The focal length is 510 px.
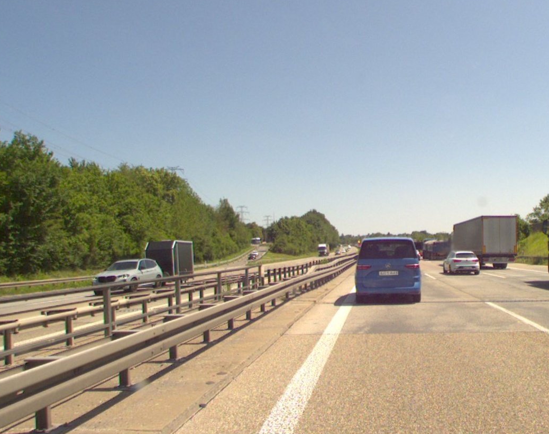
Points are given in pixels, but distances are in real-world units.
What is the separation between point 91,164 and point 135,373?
6607 cm

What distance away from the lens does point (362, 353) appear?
7181 millimetres

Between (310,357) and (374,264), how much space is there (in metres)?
6.90

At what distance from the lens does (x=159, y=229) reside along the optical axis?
8130cm

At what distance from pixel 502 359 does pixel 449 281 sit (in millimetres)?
16731

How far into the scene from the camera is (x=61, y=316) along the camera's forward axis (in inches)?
349

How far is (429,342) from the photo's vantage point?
7.73 meters

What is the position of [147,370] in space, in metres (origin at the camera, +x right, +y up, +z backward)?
(-1.44, -1.84, -6.50)

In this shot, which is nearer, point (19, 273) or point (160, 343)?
point (160, 343)

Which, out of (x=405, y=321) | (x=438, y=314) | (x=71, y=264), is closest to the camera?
(x=405, y=321)

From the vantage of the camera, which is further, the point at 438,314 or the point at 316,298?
the point at 316,298

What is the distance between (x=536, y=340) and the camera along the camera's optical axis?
7465 millimetres

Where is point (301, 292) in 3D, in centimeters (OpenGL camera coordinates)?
(110, -259, -1773)

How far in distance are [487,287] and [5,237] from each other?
36.5 metres

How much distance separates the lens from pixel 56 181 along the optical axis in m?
45.4

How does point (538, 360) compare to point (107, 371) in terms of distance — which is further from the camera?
point (538, 360)

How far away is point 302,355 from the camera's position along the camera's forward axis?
285 inches

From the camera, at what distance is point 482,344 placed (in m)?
7.37

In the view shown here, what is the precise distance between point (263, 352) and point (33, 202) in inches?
1592

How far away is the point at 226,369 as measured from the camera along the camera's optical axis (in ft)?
21.0

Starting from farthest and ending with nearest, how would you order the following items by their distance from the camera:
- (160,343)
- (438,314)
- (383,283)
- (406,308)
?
(383,283) > (406,308) > (438,314) > (160,343)

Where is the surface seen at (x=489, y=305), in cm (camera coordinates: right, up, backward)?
(553, -223, -1219)

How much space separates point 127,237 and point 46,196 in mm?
22056
